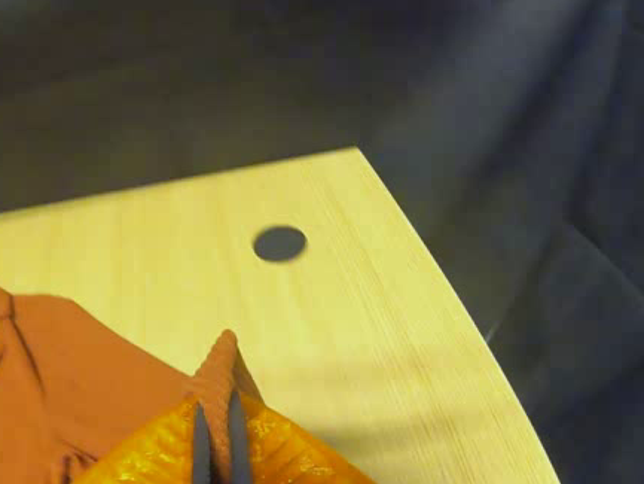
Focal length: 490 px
which of the spot at (500, 115) and the spot at (345, 313) does the camera see from farther away Answer: spot at (500, 115)
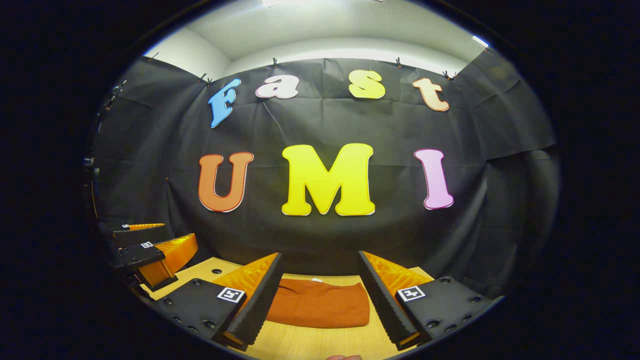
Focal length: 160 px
which of the spot at (439, 267) and the spot at (201, 272) does the camera see from farther away Answer: spot at (439, 267)
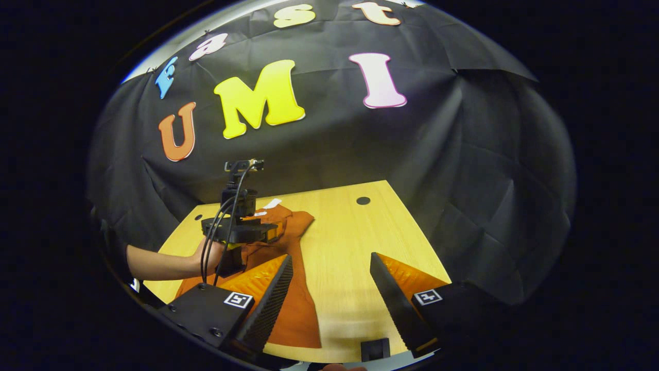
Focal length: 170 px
which of the spot at (333, 304) and the spot at (377, 69) does the camera see from farther away Answer: spot at (377, 69)
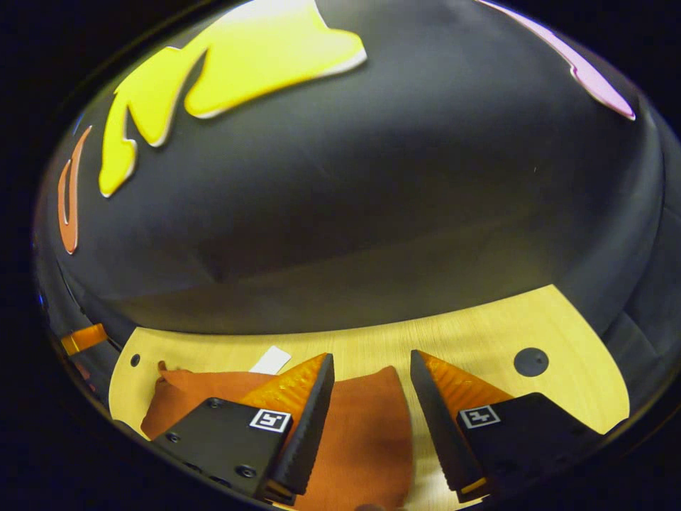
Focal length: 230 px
which of the spot at (253, 191) and the spot at (273, 416) does the camera see from farther away Answer: spot at (253, 191)
